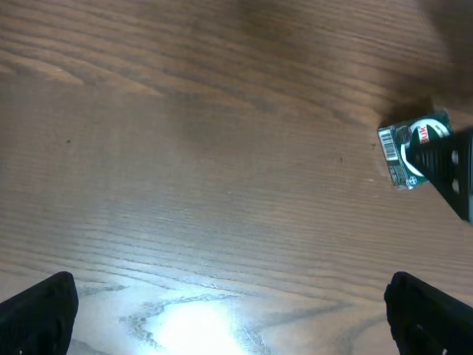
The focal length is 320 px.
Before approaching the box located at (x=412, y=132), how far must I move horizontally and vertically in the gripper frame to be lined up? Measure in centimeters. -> right 17.4; down 2.2
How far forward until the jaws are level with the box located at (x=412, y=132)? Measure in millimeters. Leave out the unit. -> 223
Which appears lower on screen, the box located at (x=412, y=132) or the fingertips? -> the fingertips
